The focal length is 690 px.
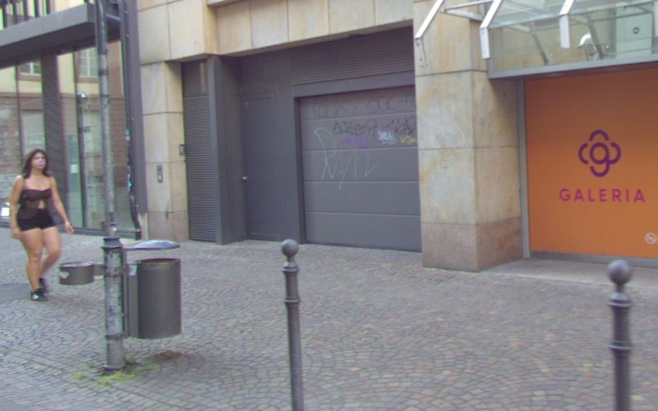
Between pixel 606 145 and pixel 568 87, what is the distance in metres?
0.85

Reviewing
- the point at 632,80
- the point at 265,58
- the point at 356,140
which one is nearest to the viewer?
the point at 632,80

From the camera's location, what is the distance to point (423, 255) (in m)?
9.36

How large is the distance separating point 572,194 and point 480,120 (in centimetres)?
148

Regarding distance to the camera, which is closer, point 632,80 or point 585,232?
point 632,80

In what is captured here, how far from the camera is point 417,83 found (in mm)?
8474

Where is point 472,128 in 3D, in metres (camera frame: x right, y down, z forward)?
(1.68, -0.88, 7.97)

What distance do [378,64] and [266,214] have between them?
347 cm

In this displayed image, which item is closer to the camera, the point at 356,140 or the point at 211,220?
the point at 356,140

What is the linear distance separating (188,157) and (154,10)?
2.54 meters

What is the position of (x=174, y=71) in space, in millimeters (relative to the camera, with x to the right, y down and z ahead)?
(-2647, -2288, 12636)

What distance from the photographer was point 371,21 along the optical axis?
30.4ft

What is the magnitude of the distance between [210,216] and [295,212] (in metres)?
1.88

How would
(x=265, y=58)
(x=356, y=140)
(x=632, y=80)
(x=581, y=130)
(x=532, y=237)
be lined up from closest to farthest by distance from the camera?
(x=632, y=80), (x=581, y=130), (x=532, y=237), (x=356, y=140), (x=265, y=58)

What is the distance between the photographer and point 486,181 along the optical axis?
8071mm

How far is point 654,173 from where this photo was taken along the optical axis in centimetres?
745

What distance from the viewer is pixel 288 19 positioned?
10475mm

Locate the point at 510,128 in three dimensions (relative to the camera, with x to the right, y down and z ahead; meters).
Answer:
(2.27, -0.94, 8.45)

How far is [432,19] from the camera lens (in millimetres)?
8225

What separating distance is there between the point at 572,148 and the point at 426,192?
1891 mm

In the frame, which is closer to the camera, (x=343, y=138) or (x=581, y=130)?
(x=581, y=130)

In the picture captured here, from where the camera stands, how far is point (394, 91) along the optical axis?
981cm

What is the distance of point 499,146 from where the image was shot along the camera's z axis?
8.28m
